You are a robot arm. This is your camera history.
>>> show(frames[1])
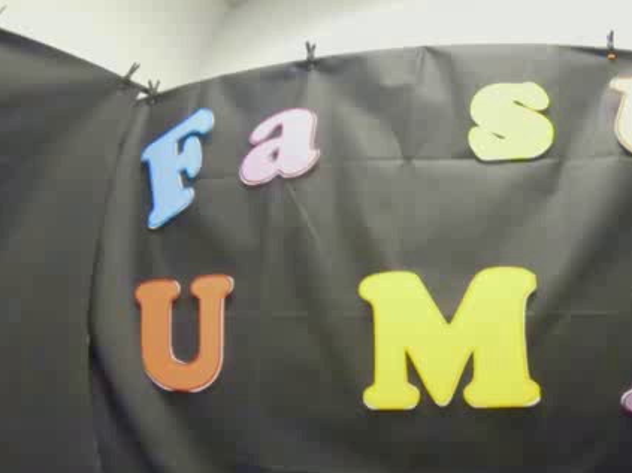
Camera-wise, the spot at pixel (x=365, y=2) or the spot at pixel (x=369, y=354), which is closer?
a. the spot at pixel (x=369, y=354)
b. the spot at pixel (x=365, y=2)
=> a
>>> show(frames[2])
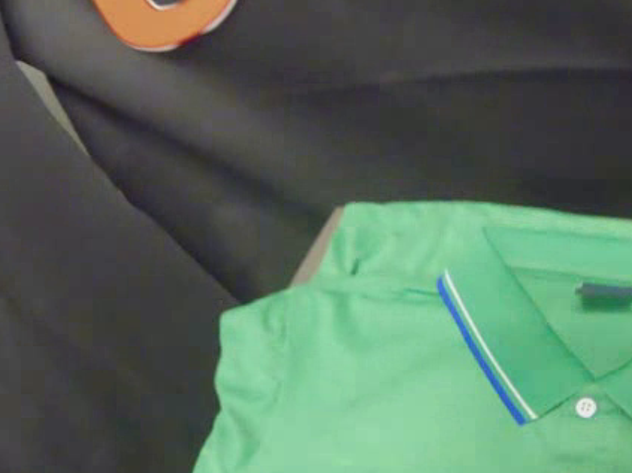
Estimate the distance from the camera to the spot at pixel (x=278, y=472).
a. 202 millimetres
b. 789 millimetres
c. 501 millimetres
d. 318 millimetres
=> a
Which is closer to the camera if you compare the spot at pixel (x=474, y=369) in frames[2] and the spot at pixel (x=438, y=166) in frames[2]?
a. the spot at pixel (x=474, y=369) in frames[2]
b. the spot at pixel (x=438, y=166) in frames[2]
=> a
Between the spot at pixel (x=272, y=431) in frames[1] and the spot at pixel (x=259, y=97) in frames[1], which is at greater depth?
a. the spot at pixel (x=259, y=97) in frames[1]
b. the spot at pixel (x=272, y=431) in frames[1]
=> a
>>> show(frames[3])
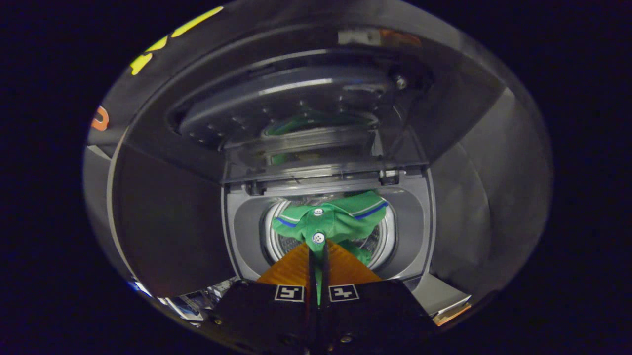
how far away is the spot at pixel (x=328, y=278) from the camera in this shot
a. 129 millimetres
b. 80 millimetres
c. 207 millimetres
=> b
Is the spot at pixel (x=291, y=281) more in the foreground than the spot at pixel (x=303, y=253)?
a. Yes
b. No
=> a
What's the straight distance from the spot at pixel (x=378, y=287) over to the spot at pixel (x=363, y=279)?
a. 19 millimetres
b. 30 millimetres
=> a
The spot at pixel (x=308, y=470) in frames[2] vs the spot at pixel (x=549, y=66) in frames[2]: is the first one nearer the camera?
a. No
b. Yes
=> b
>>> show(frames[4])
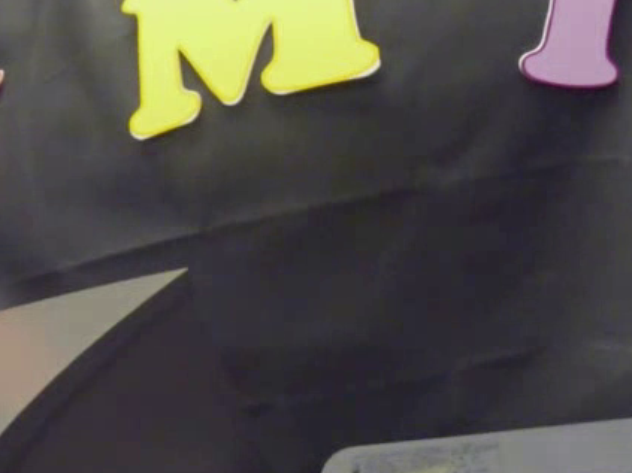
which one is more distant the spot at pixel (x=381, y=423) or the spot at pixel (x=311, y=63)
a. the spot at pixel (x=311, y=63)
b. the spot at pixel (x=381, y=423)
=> b
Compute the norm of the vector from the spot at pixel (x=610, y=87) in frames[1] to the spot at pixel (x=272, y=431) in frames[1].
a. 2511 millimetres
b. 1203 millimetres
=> b
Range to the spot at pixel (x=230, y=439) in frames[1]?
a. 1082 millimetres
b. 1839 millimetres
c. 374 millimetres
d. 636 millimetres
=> a
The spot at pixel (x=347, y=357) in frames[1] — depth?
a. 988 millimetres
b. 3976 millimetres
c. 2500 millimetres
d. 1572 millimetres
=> a
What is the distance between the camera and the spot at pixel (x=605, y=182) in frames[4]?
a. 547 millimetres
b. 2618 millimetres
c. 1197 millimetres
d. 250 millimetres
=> a
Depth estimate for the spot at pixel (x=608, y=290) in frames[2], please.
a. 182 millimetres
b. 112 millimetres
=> a
